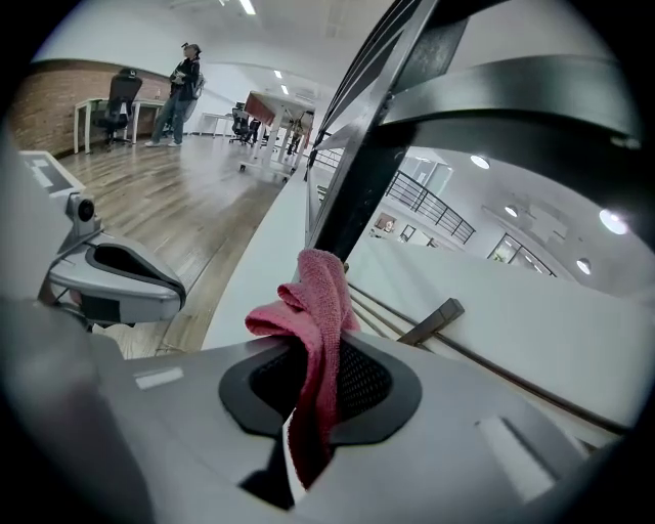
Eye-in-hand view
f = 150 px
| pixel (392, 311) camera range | 161.5 cm. |
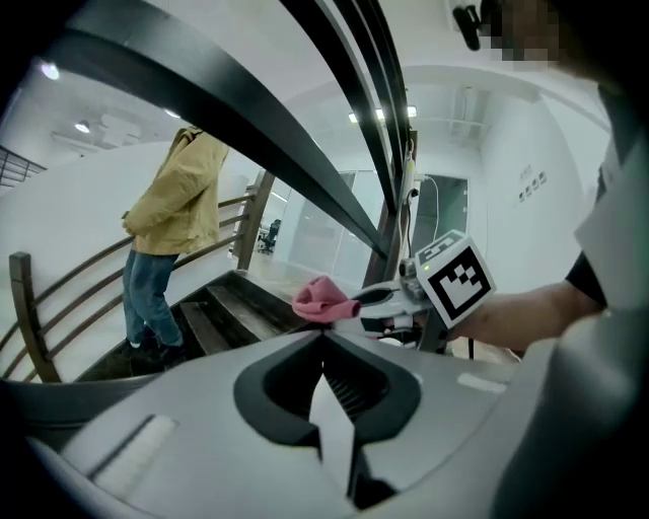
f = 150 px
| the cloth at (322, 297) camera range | 18.7 cm. |
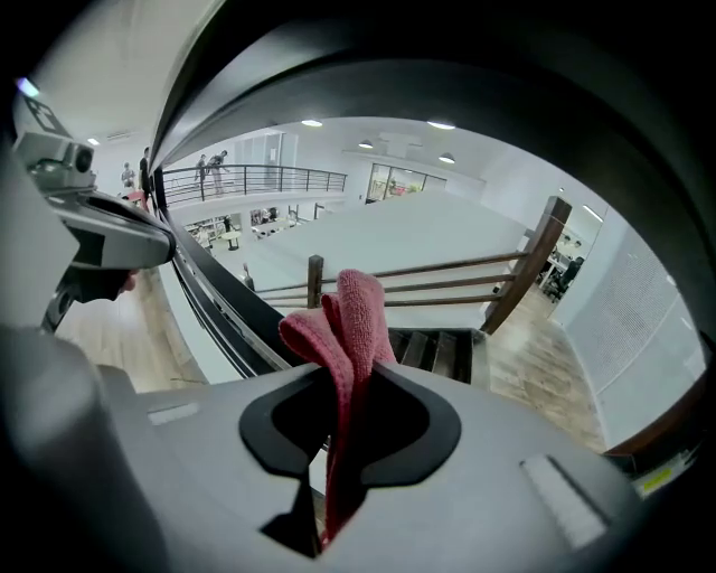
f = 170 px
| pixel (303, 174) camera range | 500.3 cm. |
